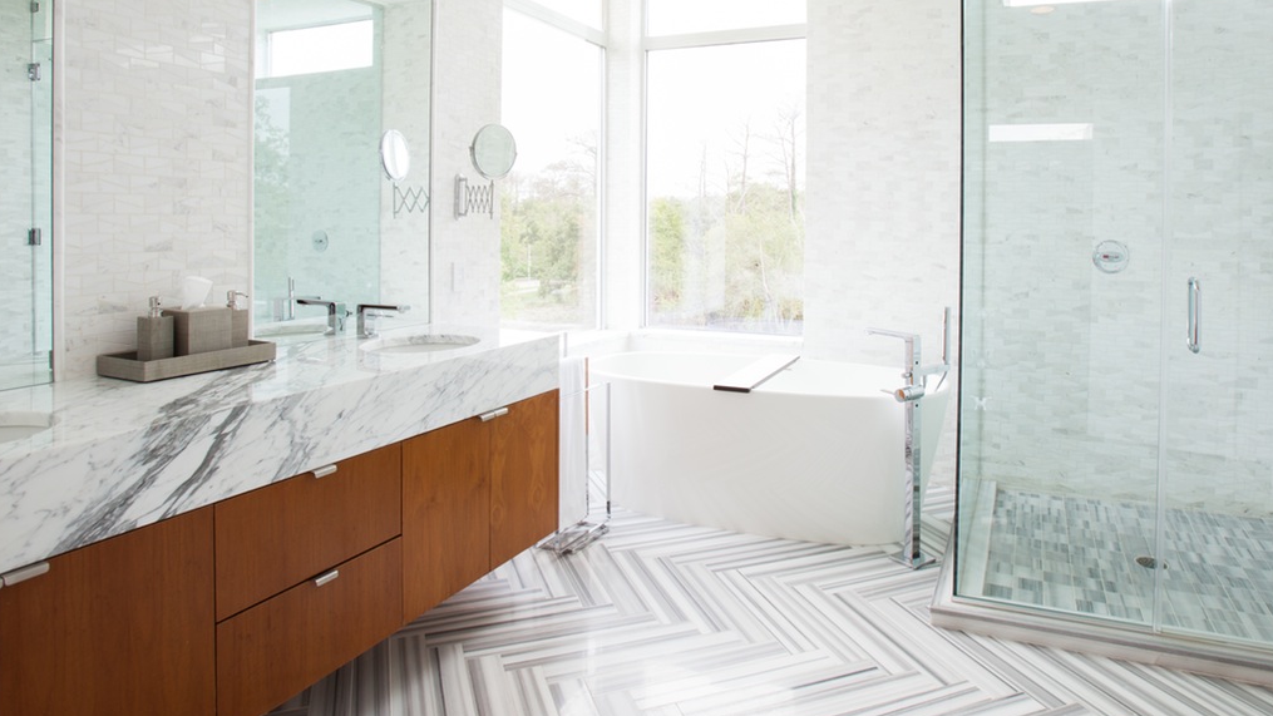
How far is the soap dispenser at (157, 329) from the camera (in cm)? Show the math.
Edge pixels: (153, 296), (154, 360)
Physical span ≈ 16.7 cm
Apparent span = √((154 - 153)² + (360 - 296)²) = 64 px
Focal length ≈ 850 px
Distance from the camera = focal length × physical span / apparent span = 850 × 16.7 / 64 = 221.8 cm
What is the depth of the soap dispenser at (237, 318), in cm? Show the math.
Edge pixels: (236, 289), (242, 346)
Physical span ≈ 16.3 cm
Apparent span = √((242 - 236)² + (346 - 289)²) = 57 px
Distance from the camera = focal length × physical span / apparent span = 850 × 16.3 / 57 = 243.1 cm
